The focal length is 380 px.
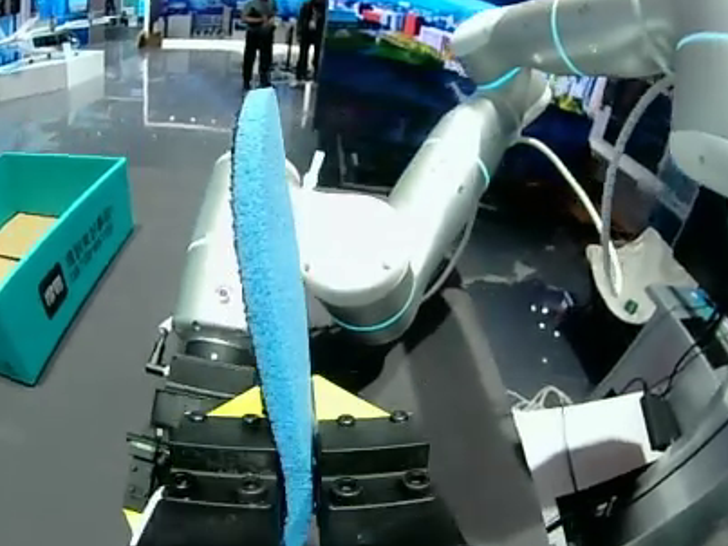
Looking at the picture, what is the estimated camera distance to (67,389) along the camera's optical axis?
1.118 feet

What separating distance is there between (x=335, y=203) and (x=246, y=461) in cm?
28.0

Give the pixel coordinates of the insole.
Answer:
(266, 277)

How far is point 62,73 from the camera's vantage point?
308.0 centimetres

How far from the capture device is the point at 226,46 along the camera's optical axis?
5165mm

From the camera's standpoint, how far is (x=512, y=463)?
410 millimetres

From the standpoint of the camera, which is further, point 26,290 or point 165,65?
point 165,65

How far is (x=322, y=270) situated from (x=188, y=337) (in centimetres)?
12.4

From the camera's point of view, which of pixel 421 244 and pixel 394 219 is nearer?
pixel 394 219

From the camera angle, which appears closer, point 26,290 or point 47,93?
point 26,290

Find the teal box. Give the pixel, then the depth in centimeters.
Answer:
[6,257], 44.3 centimeters

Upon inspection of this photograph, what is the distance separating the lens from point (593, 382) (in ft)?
5.17

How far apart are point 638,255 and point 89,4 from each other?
25.281 ft

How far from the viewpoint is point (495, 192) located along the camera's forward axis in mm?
3083

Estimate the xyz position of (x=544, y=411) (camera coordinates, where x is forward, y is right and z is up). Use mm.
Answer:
(745, 406, -310)

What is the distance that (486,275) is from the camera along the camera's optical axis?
2125 millimetres

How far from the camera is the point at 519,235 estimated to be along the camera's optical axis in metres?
2.64

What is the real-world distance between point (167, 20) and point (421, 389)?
22.575 feet

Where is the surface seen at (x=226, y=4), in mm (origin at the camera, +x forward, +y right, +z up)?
(4804, -2125, 4351)
